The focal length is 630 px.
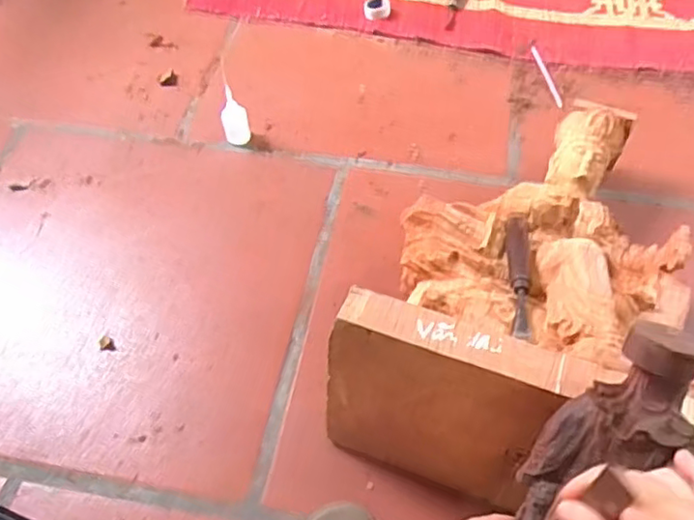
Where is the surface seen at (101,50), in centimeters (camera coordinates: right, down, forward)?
(-42.5, -36.2, 108.4)

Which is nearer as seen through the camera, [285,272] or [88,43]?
[285,272]

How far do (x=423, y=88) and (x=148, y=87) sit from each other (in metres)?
0.458

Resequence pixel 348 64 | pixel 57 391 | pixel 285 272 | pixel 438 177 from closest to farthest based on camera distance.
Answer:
pixel 57 391 → pixel 285 272 → pixel 438 177 → pixel 348 64

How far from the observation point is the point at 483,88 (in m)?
1.035

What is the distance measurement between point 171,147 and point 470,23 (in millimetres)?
574

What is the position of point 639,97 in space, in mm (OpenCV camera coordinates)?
(475, -264, 1017)

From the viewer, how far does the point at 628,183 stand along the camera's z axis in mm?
895

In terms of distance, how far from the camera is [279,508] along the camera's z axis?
2.151 ft

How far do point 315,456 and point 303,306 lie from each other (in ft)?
0.637

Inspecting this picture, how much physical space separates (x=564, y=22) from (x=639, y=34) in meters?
0.130

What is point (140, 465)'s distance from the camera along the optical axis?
0.680 m

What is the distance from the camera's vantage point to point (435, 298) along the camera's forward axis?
1.984 feet

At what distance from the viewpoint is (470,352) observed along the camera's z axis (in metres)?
0.495

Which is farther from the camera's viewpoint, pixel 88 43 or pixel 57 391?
pixel 88 43

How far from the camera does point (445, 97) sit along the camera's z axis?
1028 mm

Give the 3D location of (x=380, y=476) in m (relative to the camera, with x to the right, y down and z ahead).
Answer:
(0.036, 0.232, 0.670)

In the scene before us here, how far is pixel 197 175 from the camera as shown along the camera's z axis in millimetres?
943

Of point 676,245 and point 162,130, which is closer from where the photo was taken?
point 676,245

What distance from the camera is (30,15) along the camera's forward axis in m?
1.158

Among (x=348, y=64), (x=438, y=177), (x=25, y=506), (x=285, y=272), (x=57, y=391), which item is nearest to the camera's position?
(x=25, y=506)

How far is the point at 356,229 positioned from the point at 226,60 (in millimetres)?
445

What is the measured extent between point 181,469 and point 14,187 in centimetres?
51.0
